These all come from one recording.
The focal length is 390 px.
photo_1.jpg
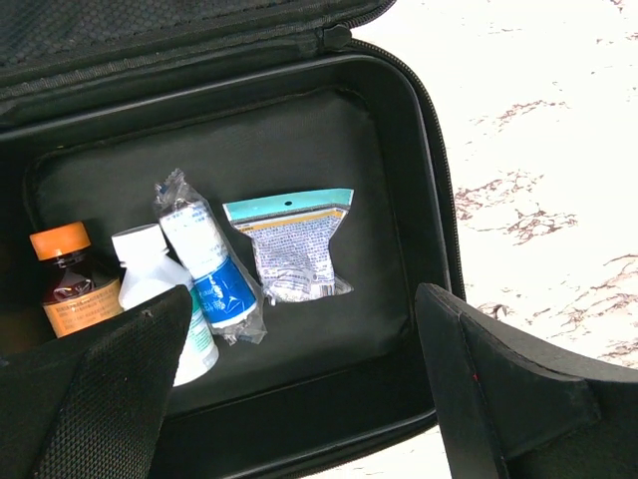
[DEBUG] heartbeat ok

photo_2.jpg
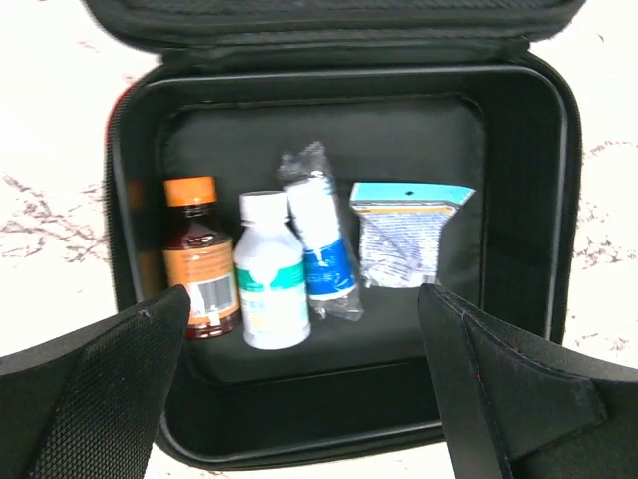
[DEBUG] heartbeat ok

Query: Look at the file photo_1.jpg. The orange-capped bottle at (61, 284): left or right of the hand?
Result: left
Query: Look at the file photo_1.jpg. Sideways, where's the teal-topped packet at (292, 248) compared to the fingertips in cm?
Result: left: 1.1
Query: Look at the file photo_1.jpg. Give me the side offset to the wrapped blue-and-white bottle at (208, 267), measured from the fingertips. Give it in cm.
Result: left: 6.4
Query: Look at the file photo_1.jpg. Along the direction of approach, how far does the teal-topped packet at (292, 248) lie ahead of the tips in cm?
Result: 7.8
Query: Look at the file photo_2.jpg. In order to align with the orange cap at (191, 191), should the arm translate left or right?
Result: left
